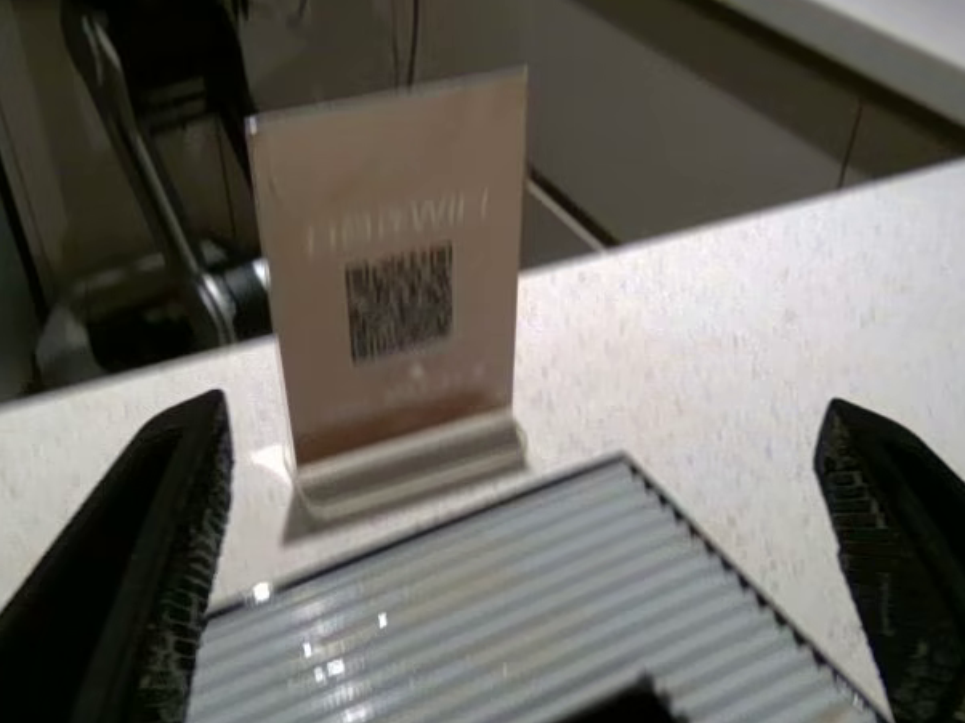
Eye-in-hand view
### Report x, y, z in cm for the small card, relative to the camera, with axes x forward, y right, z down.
(35.9, -2.0, -10.9)

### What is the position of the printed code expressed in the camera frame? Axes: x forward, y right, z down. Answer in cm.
(39.3, -1.7, -7.5)

